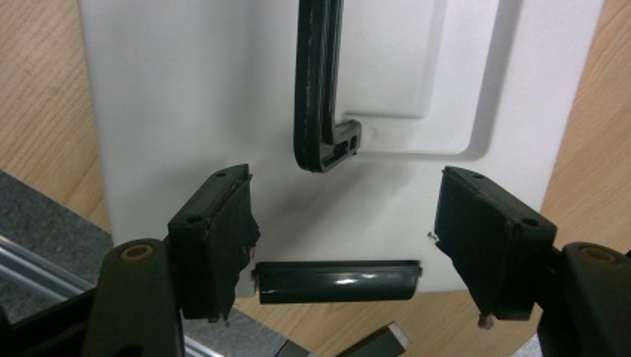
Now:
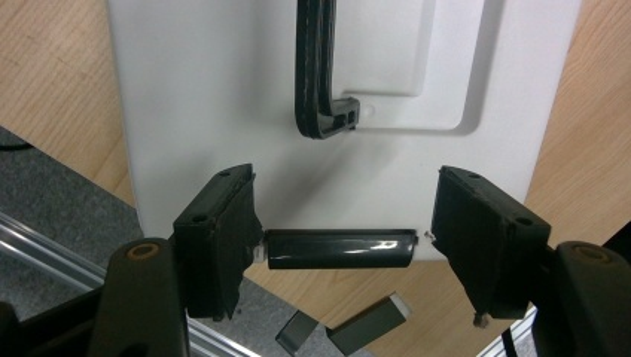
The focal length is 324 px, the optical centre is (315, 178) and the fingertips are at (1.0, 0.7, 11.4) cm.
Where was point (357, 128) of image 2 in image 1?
[359, 153]
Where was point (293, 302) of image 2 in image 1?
[286, 333]
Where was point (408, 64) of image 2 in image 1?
[414, 84]
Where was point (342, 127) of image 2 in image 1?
[343, 156]
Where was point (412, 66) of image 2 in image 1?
[419, 86]
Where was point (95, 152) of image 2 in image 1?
[68, 174]
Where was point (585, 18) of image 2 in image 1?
[596, 36]
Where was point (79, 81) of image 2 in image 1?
[50, 96]
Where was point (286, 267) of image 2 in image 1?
[279, 301]
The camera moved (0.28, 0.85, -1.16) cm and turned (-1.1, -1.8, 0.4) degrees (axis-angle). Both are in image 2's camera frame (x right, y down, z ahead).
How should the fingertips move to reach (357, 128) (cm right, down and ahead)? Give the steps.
In image 1: (359, 153)
Lens distortion: small
Without the rotation = (359, 153) rotated by (1.1, 1.8, -0.4) degrees = (369, 146)
Shift in y = 146 - 128 = 18 px
Pixels from centre = 146 - 178 = -32 px
Depth = (focal length · move down - pixels from centre · move ahead) / shift = (324 · 0.85 - (-32) · (-1.16)) / 18 = (275.4 - 37.12) / 18 = 238.28 / 18 = 13.2 cm
Right of the camera = (x - centre x) · depth / focal length = (357 - 315) · 13.2 / 324 = 1.7 cm
Down from the camera = (y - centre y) · depth / focal length = (128 - 178) · 13.2 / 324 = -2.0 cm
Offset = (right, down, depth) - fingertips = (1.7, -2.0, 13.2) - (1.0, 0.7, 11.4) = (0.7, -2.7, 1.8) cm
Between the fingers? no
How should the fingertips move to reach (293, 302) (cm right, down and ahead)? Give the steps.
In image 1: (286, 333)
Lens distortion: small
Without the rotation = (286, 333) rotated by (1.1, 1.8, -0.4) degrees = (297, 325)
Shift in y = 325 - 302 = 23 px
Pixels from centre = 325 - 178 = 147 px
Depth = (focal length · move down - pixels from centre · move ahead) / shift = (324 · 0.85 - 147 · (-1.16)) / 23 = (275.4 - (-170.52)) / 23 = 445.92 / 23 = 19.4 cm
Right of the camera = (x - centre x) · depth / focal length = (293 - 315) · 19.4 / 324 = -1.3 cm
Down from the camera = (y - centre y) · depth / focal length = (302 - 178) · 19.4 / 324 = 7.4 cm
Offset = (right, down, depth) - fingertips = (-1.3, 7.4, 19.4) - (1.0, 0.7, 11.4) = (-2.3, 6.7, 8.0) cm
Between the fingers? no
